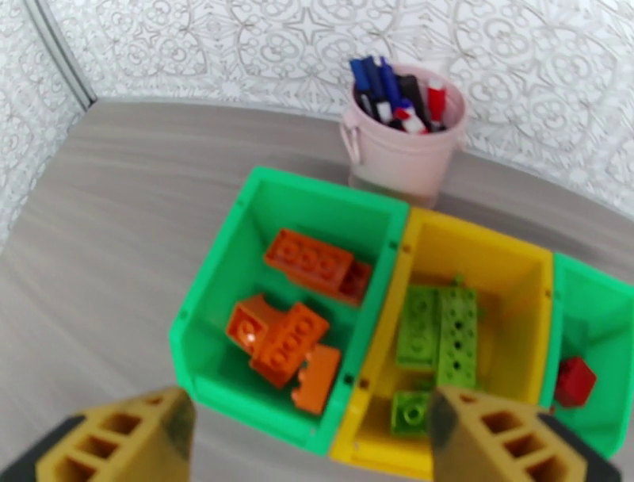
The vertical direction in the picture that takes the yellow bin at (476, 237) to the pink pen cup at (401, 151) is up.
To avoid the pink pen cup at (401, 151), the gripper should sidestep left.
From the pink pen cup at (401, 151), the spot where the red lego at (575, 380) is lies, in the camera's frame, 161 mm to the right, 180 mm down and 32 mm back.
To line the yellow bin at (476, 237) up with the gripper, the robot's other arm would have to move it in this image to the left.
